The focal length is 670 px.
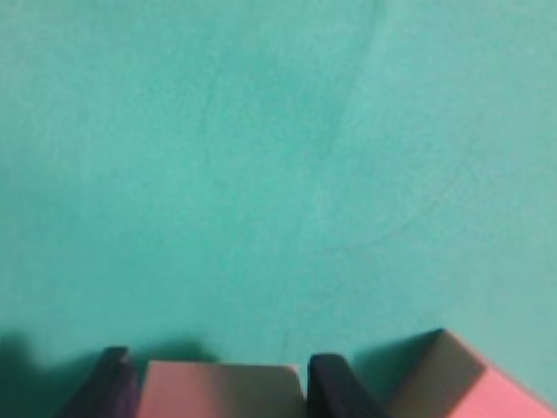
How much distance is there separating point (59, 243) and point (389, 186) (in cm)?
7.8

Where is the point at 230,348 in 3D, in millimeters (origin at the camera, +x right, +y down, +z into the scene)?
(-11, 33, 161)

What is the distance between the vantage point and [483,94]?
0.16 meters

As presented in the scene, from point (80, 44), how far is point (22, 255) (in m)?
0.05

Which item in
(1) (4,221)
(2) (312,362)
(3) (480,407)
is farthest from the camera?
(1) (4,221)

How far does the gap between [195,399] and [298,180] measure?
62mm

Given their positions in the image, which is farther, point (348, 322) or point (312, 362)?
point (348, 322)

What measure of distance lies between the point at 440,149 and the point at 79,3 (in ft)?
0.29

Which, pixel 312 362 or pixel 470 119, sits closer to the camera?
pixel 312 362

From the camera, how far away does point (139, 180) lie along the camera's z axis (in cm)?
15.7

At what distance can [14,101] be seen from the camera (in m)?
0.15

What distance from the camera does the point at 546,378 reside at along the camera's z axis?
16.3 cm

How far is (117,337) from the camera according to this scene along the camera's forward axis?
16.0cm

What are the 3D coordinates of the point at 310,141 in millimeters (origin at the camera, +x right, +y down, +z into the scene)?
(7, -16, 157)

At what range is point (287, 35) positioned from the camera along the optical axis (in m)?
0.15

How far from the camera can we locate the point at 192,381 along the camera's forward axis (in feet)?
0.39

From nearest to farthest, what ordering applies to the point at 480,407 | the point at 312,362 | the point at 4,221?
the point at 312,362
the point at 480,407
the point at 4,221

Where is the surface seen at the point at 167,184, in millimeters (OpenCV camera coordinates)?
(-26, -6, 157)

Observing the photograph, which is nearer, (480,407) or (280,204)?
(480,407)

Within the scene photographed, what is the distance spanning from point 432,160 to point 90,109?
80 millimetres

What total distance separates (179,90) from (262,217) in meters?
0.04

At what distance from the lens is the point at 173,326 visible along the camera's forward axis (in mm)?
160

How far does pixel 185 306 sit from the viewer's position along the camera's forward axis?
160 millimetres
